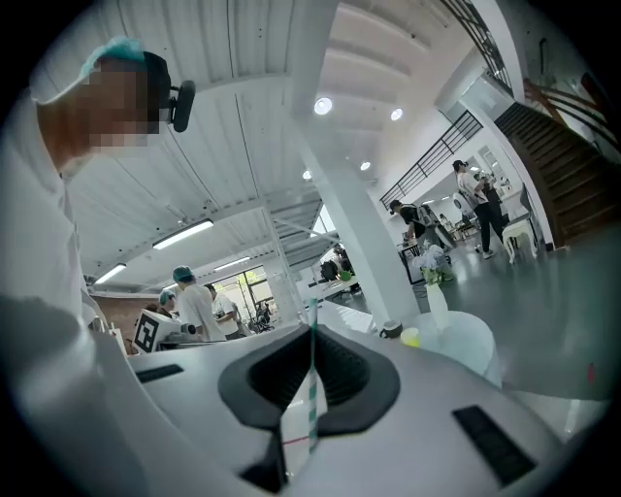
point <201, 179> depth: 5 ft
point <417, 156> observed depth: 13 ft
point <244, 244> camera range: 12 ft
viewer distance to point <386, 330>: 2 ft
camera distance point <249, 298> minus point <369, 279>: 12 ft
